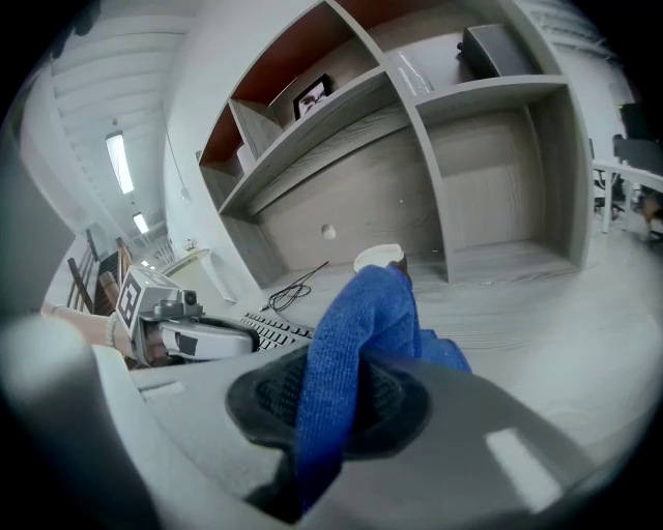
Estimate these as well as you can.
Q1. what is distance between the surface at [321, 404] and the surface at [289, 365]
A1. 26 mm

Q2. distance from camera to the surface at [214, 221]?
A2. 937 mm

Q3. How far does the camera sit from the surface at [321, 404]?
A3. 63 mm

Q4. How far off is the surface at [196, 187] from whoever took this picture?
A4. 890 mm

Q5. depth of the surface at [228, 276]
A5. 1362 mm

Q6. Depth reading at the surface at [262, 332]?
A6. 272 mm

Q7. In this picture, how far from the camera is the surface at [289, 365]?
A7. 69 mm

